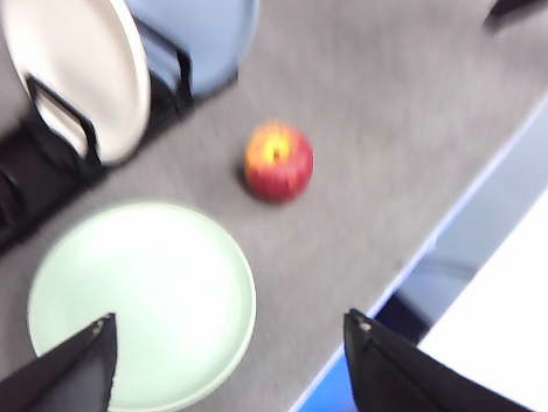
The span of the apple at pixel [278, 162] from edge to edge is 2.8in.
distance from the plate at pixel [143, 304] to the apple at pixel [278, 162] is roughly 7.5in
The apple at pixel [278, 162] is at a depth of 20.7in.
